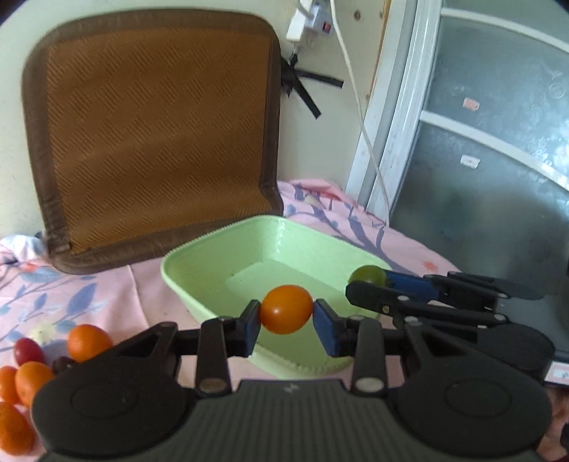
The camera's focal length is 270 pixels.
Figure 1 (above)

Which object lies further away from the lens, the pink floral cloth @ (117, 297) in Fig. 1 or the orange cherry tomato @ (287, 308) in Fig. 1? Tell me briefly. Looks like the pink floral cloth.
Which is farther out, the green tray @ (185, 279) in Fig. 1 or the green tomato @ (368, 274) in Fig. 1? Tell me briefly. The green tray is farther.
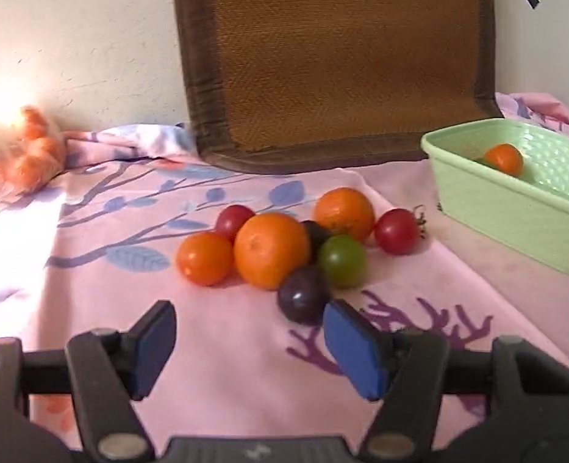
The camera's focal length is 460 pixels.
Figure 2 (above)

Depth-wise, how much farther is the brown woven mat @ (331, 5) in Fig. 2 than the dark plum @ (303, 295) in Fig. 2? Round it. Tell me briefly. Just about 21 centimeters.
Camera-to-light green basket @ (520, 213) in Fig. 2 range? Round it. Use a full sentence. The light green basket @ (520, 213) in Fig. 2 sits about 26 centimeters away.
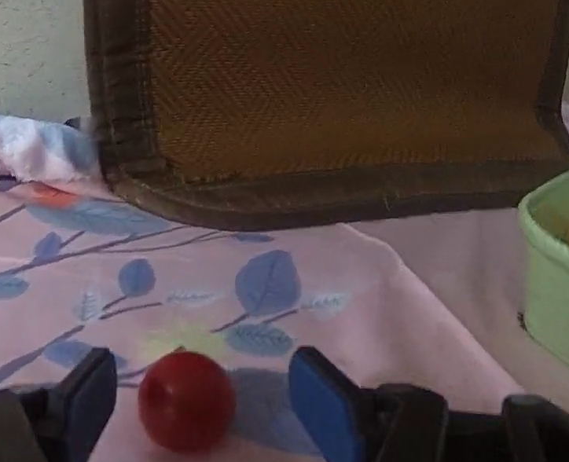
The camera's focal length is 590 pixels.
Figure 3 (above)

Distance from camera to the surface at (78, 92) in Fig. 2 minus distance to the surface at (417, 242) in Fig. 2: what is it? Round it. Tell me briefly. By about 13 centimeters.
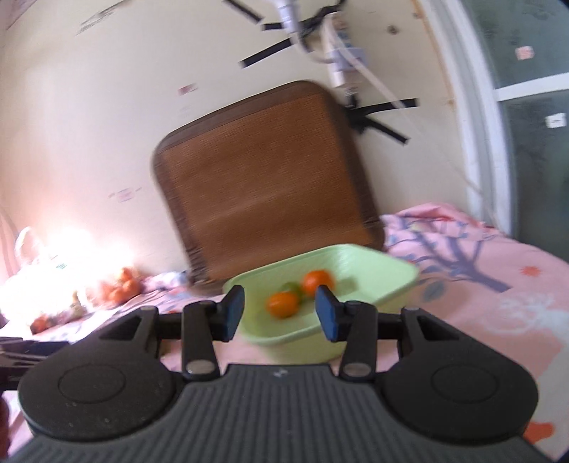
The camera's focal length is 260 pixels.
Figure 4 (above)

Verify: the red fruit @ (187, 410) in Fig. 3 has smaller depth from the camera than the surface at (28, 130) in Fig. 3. yes
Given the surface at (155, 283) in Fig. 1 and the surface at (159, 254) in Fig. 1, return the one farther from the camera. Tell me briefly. I think the surface at (159, 254) in Fig. 1.
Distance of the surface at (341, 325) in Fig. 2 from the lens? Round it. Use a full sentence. The camera is 13 centimeters from the surface at (341, 325) in Fig. 2.
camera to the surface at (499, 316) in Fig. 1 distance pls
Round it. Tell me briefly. That's 11 centimeters.
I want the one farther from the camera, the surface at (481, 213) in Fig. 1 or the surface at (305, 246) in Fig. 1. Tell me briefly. It would be the surface at (481, 213) in Fig. 1.
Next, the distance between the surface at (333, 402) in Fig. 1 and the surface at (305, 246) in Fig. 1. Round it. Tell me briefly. approx 25 centimeters
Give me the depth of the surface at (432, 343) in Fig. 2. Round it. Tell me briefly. Depth: 10 centimeters.
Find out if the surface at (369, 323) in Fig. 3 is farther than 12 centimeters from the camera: yes
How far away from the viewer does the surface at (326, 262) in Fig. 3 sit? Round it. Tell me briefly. It's about 27 centimeters away.
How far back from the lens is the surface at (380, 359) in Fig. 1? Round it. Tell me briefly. Its depth is about 7 centimeters.
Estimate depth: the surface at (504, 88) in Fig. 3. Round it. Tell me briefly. Its depth is about 43 centimeters.
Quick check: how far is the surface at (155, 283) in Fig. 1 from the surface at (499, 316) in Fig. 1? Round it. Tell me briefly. It's about 29 centimeters.
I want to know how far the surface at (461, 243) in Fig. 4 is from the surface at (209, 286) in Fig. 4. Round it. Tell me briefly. I'd say 43 centimeters.
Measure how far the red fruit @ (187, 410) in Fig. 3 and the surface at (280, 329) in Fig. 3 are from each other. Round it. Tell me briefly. 7 centimeters or so.
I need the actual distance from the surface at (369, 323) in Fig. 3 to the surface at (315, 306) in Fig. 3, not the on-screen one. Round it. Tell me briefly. Just about 2 centimeters.
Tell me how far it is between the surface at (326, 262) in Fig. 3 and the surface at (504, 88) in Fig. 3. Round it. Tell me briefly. I'd say 26 centimeters.
